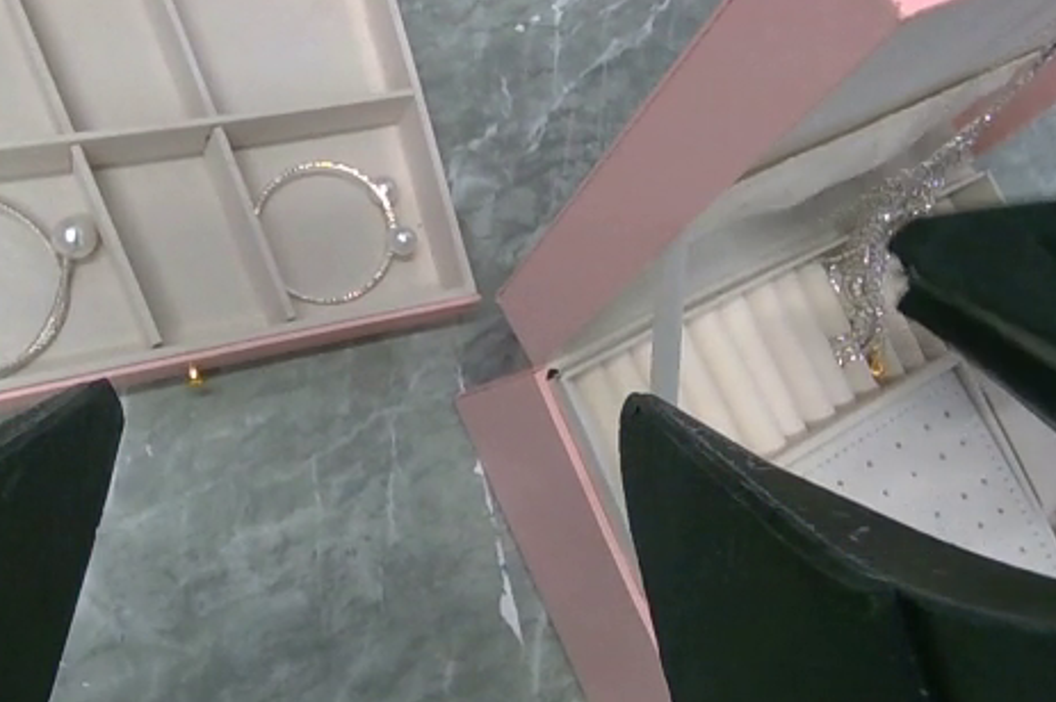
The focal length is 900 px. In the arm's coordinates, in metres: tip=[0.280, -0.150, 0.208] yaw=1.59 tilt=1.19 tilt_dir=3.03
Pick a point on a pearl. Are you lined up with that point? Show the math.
Pearl: at (76, 238)
Where the gripper would land if lowered vertically: (217, 489)
Error right in the picture: about -0.058 m
Error up in the picture: about 0.085 m
Picture right, in the arm's axes = (cos(yaw), sin(yaw)) = (cos(1.59), sin(1.59)) = (-0.019, 1.000)
Picture up, in the arm's axes = (-sin(yaw), cos(yaw)) = (-1.000, -0.019)
Move = error right * picture right + error up * picture up = -0.058 * (-0.019, 1.000) + 0.085 * (-1.000, -0.019) = (-0.084, -0.060) m
Goal = tip + move = (0.280, -0.150) + (-0.084, -0.060) = (0.196, -0.210) m
Distance to move = sqrt((-0.084)^2 + (-0.060)^2) = 0.103 m
Lined up (within 0.02 m)? 0.103 >= 0.02, so no
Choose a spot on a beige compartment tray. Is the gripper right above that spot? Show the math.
Beige compartment tray: at (117, 78)
Where the gripper would land if lowered vertically: (217, 489)
Error right in the picture: about -0.051 m
Error up in the picture: about 0.154 m
Picture right, in the arm's axes = (cos(yaw), sin(yaw)) = (cos(1.59), sin(1.59)) = (-0.019, 1.000)
Picture up, in the arm's axes = (-sin(yaw), cos(yaw)) = (-1.000, -0.019)
Move = error right * picture right + error up * picture up = -0.051 * (-0.019, 1.000) + 0.154 * (-1.000, -0.019) = (-0.153, -0.054) m
Goal = tip + move = (0.280, -0.150) + (-0.153, -0.054) = (0.127, -0.204) m
Distance to move = sqrt((-0.153)^2 + (-0.054)^2) = 0.162 m
Lined up (within 0.02 m)? 0.162 >= 0.02, so no
